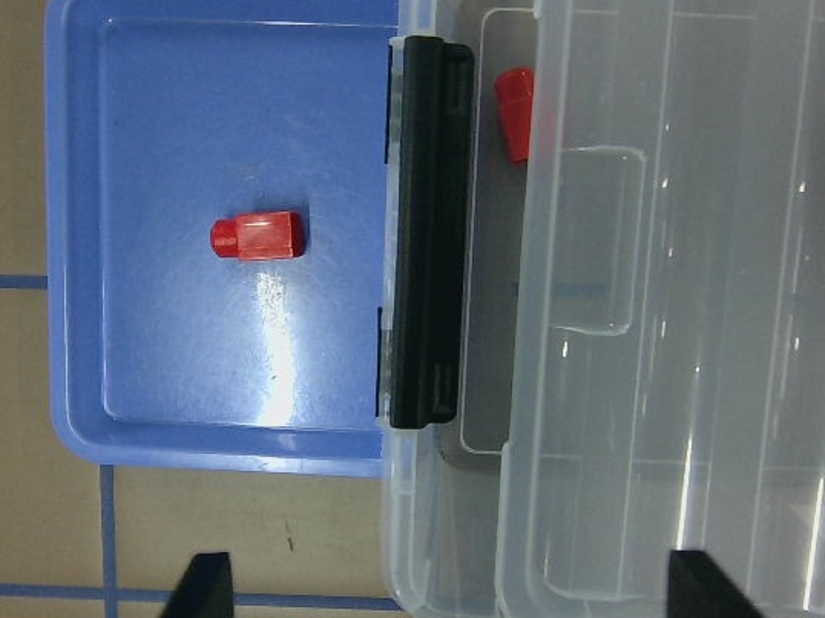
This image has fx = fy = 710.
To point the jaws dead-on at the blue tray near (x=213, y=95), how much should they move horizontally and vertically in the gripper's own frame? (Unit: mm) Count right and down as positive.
-140, -164
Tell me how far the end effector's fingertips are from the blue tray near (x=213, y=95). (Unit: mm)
408
